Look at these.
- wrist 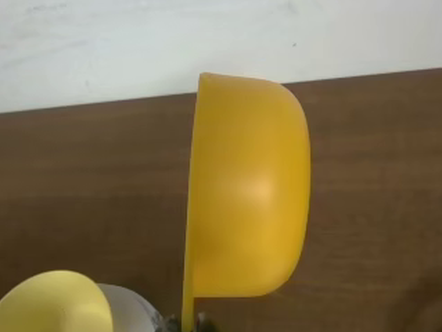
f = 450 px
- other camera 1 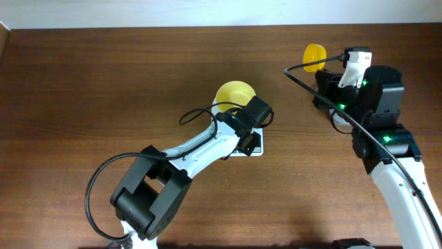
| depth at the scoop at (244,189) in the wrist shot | 9.8 centimeters |
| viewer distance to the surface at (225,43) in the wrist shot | 49.5 centimeters |
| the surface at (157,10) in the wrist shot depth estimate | 47.1 centimeters |
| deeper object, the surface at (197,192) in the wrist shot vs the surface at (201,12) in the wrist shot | the surface at (201,12) in the wrist shot |
